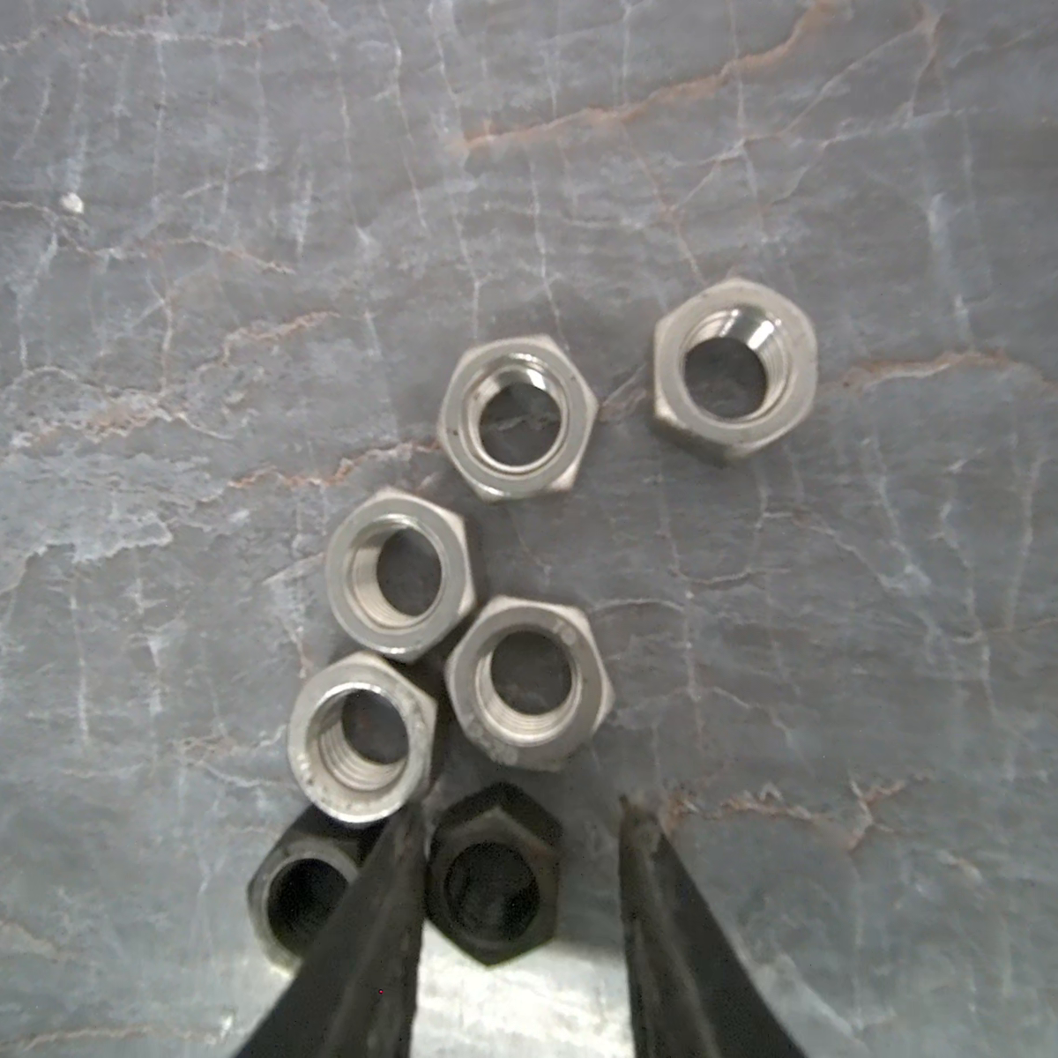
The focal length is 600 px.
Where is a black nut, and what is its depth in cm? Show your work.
Location: (494, 868)
Opposite edges: (429, 872), (559, 875)
Size in the image = sqrt((559 - 429)**2 + (875 - 872)**2) = 130 px
Actual size ~ 2.0 cm
Distance from the camera = focal length * actual size / size in the image = 600 * 2.0 / 130 = 9.2 cm
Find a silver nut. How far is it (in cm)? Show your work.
Location: (517, 361)
Opposite edges: (438, 430), (597, 406)
Size in the image = sqrt((597 - 438)**2 + (430 - 406)**2) = 161 px
Actual size ~ 2.5 cm
Distance from the camera = focal length * actual size / size in the image = 600 * 2.5 / 161 = 9.3 cm
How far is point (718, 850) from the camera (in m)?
0.099
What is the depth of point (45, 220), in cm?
11.6
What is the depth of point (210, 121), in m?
0.113
